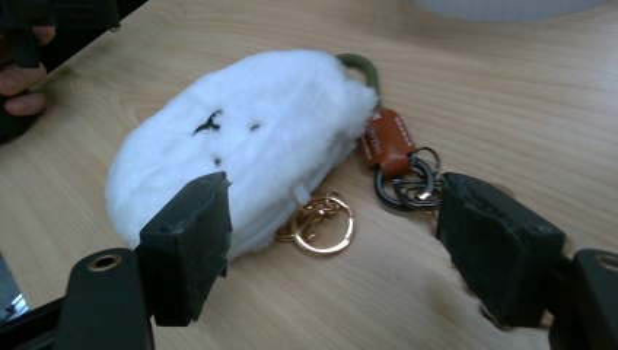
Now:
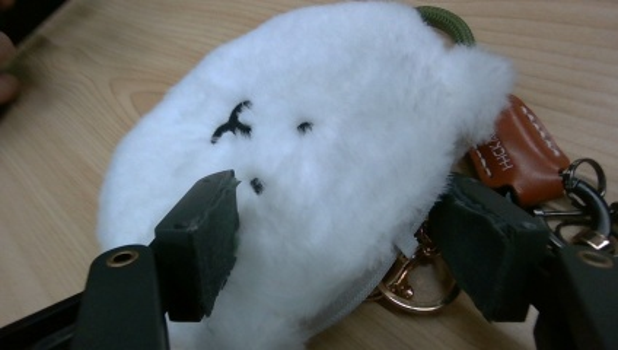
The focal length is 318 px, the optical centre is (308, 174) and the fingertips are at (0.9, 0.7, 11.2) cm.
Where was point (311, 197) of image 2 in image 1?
[248, 164]
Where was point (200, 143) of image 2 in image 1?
[184, 135]
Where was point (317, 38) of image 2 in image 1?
[270, 71]
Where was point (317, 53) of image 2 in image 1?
[269, 80]
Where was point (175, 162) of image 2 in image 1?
[164, 145]
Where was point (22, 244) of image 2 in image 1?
[41, 216]
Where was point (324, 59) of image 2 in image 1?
[272, 84]
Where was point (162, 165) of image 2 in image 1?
[155, 147]
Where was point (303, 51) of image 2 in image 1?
[260, 79]
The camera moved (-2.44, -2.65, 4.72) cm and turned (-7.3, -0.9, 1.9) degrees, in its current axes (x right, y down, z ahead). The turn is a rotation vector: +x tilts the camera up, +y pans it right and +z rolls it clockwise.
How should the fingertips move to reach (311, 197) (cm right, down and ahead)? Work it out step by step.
In image 1: (248, 164)
Lens distortion: small
With the camera's turn undone = (248, 164) rotated by (7.3, 0.9, -1.9) degrees = (252, 125)
Shift in y = 125 − 197 = -72 px
Pixels from centre = 125 − 174 = -49 px
Depth = (focal length × move down − pixels from centre × move ahead) / shift = (318 × (-2.65) − (-49) × 4.72) / (-72) = (-842.7 − (-231.28)) / (-72) = -611.42 / (-72) = 8.5 cm
Right of the camera = (x − centre x) × depth / focal length = (311 − 308) × 8.5 / 318 = 0.1 cm
Down from the camera = (y − centre y) × depth / focal length = (197 − 174) × 8.5 / 318 = 0.6 cm
Offset = (right, down, depth) − fingertips = (0.1, 0.6, 8.5) − (0.9, 0.7, 11.2) = (-0.8, -0.1, -2.7) cm
Is that point where the fingertips would close? maybe
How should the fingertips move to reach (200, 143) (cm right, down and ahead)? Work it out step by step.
In image 1: (184, 135)
Lens distortion: small
With the camera's turn undone = (184, 135) rotated by (7.3, 0.9, -1.9) degrees = (185, 98)
Shift in y = 98 − 143 = -45 px
Pixels from centre = 98 − 174 = -76 px
Depth = (focal length × move down − pixels from centre × move ahead) / shift = (318 × (-2.65) − (-76) × 4.72) / (-45) = (-842.7 − (-358.72)) / (-45) = -483.98 / (-45) = 10.8 cm
Right of the camera = (x − centre x) × depth / focal length = (200 − 308) × 10.8 / 318 = -3.7 cm
Down from the camera = (y − centre y) × depth / focal length = (143 − 174) × 10.8 / 318 = -1.1 cm
Offset = (right, down, depth) − fingertips = (-3.7, -1.1, 10.8) − (0.9, 0.7, 11.2) = (-4.6, -1.8, -0.4) cm
Is that point where the fingertips would close? maybe
